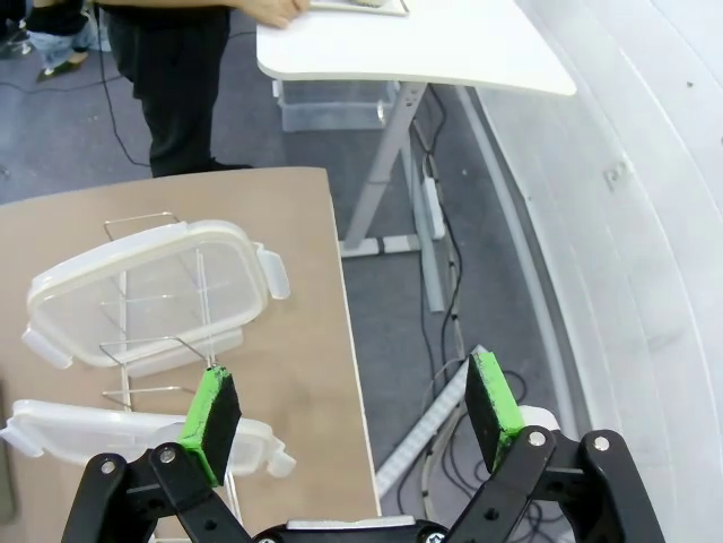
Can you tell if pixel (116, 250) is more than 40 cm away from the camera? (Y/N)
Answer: N
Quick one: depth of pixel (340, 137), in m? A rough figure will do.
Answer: That's 1.60 m.
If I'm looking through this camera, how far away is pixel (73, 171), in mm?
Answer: That's 1386 mm.
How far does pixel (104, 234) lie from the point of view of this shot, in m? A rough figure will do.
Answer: I'd say 0.41 m.
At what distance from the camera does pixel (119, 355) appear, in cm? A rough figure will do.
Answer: 34 cm from the camera.
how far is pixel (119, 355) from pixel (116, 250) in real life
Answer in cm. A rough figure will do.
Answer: Somewhere around 15 cm.
